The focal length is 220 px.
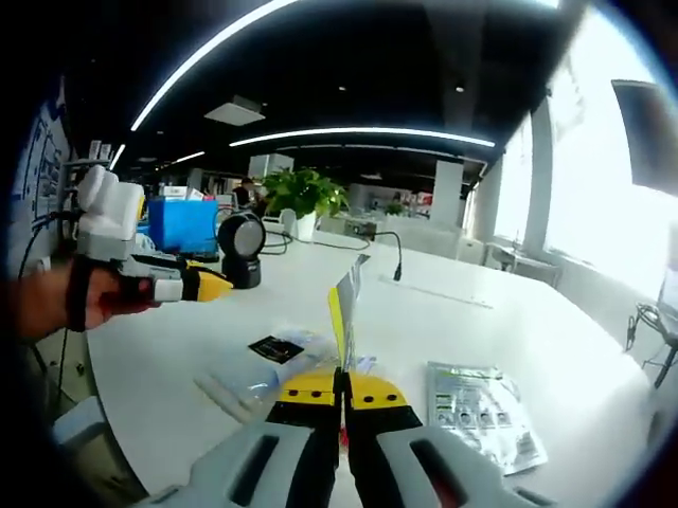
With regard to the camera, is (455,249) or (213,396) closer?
(213,396)

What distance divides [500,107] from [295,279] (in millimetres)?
3520

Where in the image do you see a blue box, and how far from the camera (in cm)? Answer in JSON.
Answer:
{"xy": [182, 224], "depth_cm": 52.5}

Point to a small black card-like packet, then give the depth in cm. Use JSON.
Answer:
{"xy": [278, 347], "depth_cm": 22.8}

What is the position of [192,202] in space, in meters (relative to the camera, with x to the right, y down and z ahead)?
(-0.481, -0.177, 0.537)

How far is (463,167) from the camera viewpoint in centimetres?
461.4

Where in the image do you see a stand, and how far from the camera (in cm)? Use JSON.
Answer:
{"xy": [242, 243], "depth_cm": 36.0}

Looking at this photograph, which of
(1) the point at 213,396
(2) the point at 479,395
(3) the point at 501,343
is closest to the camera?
(1) the point at 213,396

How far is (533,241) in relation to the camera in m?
1.740

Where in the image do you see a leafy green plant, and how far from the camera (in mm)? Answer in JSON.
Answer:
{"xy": [305, 194], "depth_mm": 852}

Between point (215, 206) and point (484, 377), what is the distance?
80.7cm

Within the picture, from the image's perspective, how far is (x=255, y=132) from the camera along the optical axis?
3.997 metres

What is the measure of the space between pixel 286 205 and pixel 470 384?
85.5 centimetres

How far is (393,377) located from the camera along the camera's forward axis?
0.710 feet

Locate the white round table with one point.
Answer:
[551,349]

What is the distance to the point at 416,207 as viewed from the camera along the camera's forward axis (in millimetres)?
4985

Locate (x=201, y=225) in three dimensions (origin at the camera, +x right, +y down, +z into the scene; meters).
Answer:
(-0.476, -0.111, 0.593)

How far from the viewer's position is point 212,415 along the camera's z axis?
0.124m

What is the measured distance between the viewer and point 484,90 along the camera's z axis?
185.2cm

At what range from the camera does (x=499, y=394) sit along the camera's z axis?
0.174 meters

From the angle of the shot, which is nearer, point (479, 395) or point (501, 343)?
point (479, 395)

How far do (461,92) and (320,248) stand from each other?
294.9 centimetres
